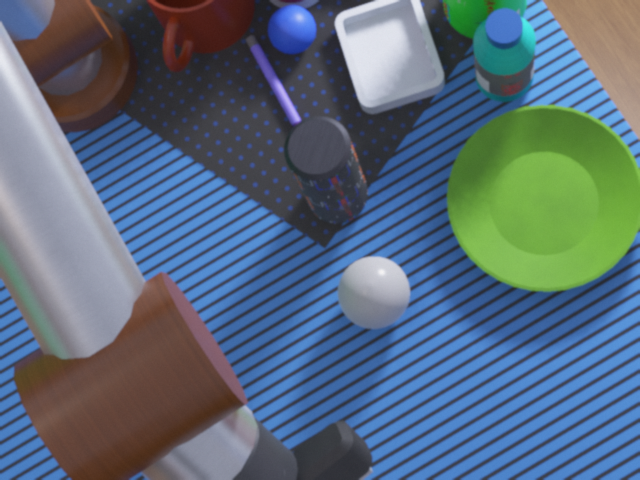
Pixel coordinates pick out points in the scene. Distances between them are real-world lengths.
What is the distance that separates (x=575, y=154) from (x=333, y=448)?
446 millimetres

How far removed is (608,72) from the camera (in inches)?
75.06

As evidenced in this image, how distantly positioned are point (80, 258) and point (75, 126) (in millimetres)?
498

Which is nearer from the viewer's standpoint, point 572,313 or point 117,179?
point 572,313

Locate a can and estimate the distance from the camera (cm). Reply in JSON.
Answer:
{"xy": [326, 169], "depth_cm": 98.8}

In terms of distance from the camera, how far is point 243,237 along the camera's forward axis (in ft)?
3.69

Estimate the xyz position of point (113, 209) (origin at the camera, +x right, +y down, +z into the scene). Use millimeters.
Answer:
(-186, -27, 1149)

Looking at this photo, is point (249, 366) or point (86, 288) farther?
point (249, 366)

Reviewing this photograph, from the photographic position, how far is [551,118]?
43.05 inches

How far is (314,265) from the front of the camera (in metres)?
1.11

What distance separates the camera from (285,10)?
1.13 metres

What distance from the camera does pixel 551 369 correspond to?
41.69 inches

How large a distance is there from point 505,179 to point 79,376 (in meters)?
0.53

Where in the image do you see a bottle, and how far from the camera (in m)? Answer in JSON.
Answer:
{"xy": [504, 56], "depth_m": 1.044}

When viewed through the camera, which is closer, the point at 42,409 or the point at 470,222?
the point at 42,409

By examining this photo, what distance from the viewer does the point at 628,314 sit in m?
1.06

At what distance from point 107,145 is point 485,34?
0.36 m

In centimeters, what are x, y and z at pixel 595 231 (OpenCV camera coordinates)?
(23.2, -0.7, 107.7)

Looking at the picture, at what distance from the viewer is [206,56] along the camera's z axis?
1174 mm
